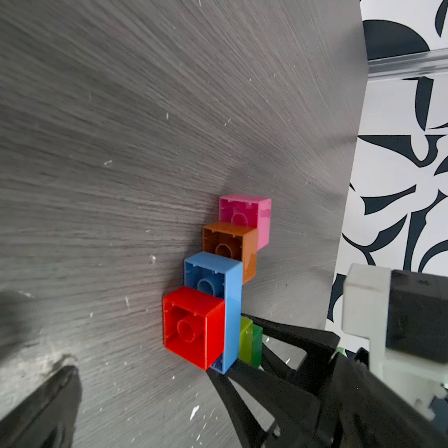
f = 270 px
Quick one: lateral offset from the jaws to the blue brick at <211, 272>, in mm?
3 millimetres right.
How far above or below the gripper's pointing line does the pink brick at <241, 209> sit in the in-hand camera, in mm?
16 millimetres up.
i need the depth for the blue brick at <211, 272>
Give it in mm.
About 156 millimetres.
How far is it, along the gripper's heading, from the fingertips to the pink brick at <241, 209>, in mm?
About 104 millimetres.
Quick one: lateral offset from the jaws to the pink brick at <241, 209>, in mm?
23 millimetres right.
